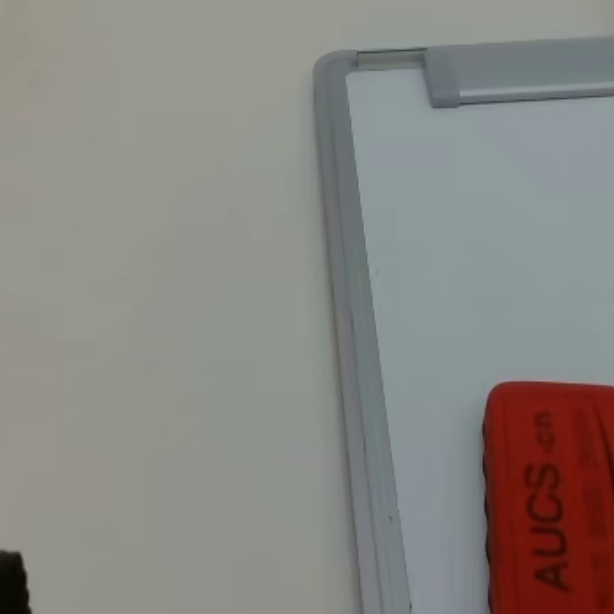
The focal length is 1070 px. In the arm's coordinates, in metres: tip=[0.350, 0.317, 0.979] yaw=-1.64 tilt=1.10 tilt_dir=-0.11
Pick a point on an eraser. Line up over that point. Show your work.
Eraser: at (574, 522)
Going straight down, the gripper lands: below the image
Offset right in the image ≈ 0.089 m
Offset up in the image ≈ 0.128 m
Image right, in the arm's axes = (cos(yaw), sin(yaw)) = (cos(-1.64), sin(-1.64)) = (-0.069, -0.998)
Image up, in the arm's axes = (-sin(yaw), cos(yaw)) = (0.998, -0.069)
Move = offset right × image right + offset up × image up = 0.089 × (-0.069, -0.998) + 0.128 × (0.998, -0.069) = (0.122, -0.098) m
Goal = tip + move = (0.350, 0.317) + (0.122, -0.098) = (0.472, 0.219) m
Distance to move = √(0.122² + (-0.098)²) = 0.156 m
Lined up already (within 0.02 m)? 0.156 ≥ 0.02, so no
